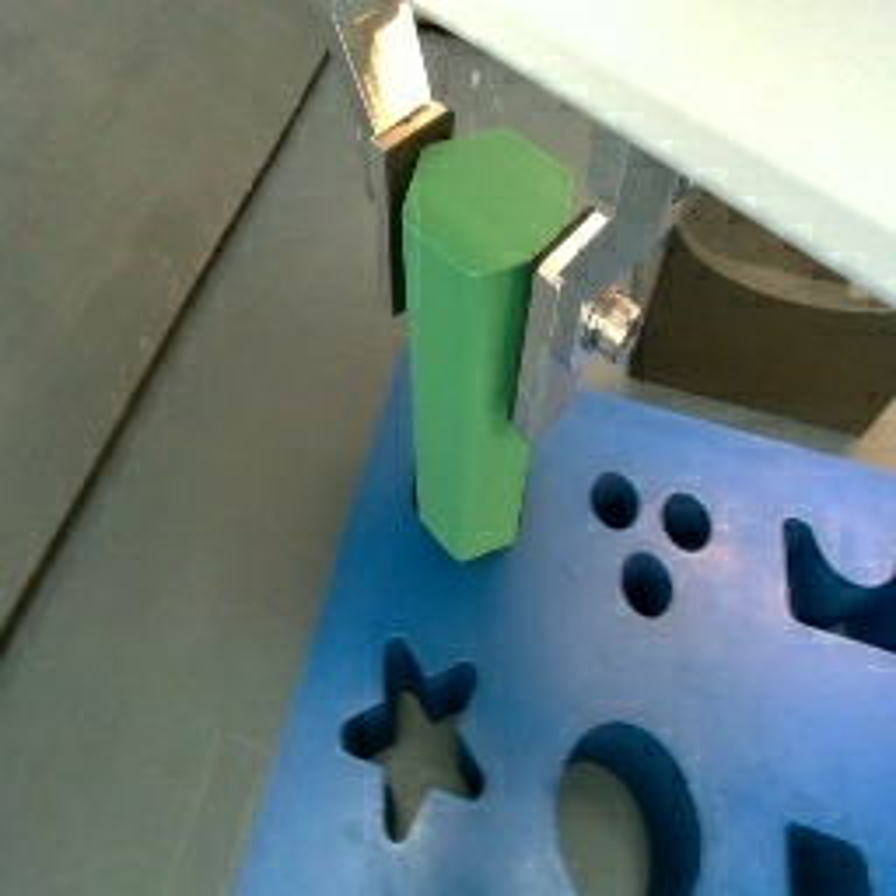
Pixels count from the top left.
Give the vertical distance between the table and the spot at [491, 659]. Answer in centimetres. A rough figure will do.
5 centimetres.
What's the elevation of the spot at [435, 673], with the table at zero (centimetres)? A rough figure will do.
5 centimetres.
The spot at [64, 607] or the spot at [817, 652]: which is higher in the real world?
The spot at [817, 652].
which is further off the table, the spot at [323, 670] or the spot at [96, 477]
The spot at [323, 670].
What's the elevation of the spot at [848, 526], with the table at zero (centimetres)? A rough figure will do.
5 centimetres.
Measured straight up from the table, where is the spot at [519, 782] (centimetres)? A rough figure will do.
5 centimetres.
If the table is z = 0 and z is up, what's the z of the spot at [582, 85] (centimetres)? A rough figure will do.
19 centimetres.
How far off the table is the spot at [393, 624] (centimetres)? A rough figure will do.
5 centimetres.
